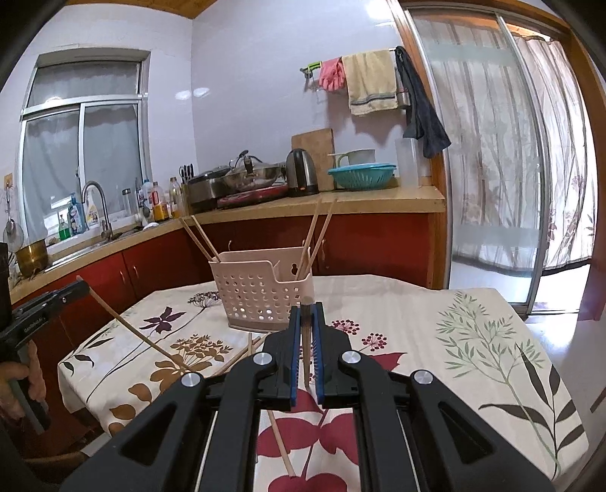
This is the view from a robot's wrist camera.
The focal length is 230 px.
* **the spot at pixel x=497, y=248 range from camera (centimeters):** 104
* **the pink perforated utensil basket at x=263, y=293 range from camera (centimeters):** 39
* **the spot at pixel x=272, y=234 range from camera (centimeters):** 82
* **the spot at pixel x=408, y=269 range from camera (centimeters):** 63
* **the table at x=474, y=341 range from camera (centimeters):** 28
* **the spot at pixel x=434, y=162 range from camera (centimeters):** 90
